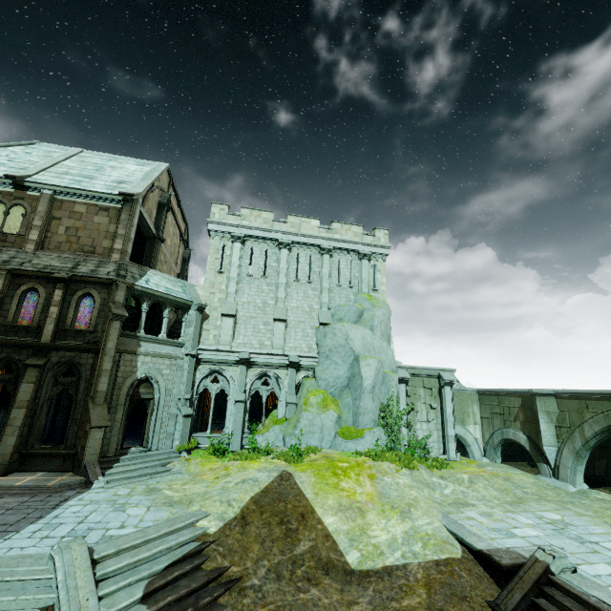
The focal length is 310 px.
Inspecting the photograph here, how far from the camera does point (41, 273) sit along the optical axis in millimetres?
15352

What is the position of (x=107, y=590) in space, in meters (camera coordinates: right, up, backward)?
(-4.49, -6.46, -6.92)

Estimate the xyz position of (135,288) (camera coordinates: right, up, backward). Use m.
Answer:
(-9.30, 0.91, -16.67)

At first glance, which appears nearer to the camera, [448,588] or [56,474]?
[448,588]

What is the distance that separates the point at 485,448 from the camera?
21.4 meters

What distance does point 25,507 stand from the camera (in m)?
10.4

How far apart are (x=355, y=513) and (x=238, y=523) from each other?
4.17m

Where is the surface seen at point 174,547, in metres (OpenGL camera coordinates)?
(-3.76, -6.93, -8.74)

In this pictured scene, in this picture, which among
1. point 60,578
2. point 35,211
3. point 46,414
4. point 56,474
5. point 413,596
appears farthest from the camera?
point 35,211

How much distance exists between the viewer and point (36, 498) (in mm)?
11172

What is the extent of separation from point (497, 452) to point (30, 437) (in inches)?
1040

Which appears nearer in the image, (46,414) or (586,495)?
(46,414)

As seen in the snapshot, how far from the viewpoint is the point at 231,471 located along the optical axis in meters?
14.6

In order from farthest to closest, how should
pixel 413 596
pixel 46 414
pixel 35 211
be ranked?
1. pixel 35 211
2. pixel 46 414
3. pixel 413 596

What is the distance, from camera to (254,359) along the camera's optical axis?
19.8 metres

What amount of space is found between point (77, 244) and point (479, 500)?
24.1 m

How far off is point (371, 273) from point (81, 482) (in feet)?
67.9

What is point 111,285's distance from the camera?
16.0 meters

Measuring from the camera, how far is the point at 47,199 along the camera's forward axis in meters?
17.4

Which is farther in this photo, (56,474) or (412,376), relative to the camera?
(412,376)

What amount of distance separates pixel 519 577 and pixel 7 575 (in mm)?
12561

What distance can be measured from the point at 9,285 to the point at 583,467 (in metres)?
30.5

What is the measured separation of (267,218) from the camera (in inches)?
902
